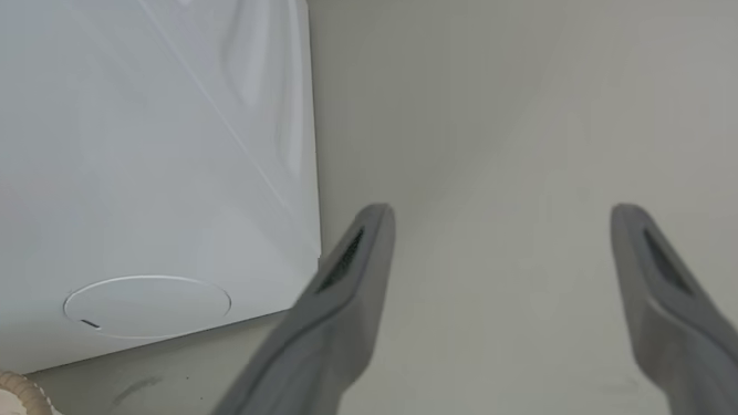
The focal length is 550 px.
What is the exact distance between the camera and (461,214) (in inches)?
22.11

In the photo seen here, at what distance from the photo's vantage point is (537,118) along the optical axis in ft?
1.986

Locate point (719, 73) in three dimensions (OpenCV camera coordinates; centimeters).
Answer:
(40.9, -15.9, 57.0)

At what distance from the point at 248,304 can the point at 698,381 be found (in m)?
0.453

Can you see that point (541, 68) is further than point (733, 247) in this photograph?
Yes

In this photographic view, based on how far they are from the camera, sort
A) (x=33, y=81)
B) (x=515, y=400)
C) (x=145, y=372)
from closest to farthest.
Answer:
(x=33, y=81), (x=515, y=400), (x=145, y=372)

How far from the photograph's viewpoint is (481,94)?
2.128ft

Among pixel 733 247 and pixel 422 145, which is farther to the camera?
pixel 422 145

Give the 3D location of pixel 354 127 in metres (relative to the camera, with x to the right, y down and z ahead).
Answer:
(-0.016, -0.096, 0.673)

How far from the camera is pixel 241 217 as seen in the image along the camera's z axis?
0.398 metres

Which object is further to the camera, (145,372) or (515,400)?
(145,372)

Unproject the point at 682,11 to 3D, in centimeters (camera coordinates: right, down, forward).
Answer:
(40.5, -25.9, 64.1)

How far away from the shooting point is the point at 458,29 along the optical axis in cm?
72.7

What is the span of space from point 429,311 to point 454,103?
0.875 feet

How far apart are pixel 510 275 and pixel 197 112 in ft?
0.994

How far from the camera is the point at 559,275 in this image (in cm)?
49.4

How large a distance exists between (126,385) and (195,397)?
68 mm

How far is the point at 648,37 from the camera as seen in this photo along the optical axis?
0.631 meters

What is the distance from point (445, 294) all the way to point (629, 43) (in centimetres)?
40.1

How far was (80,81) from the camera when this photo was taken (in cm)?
29.1

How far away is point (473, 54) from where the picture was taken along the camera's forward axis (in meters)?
0.692

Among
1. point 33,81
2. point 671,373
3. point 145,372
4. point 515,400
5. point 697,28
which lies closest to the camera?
point 671,373

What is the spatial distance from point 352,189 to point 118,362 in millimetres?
268
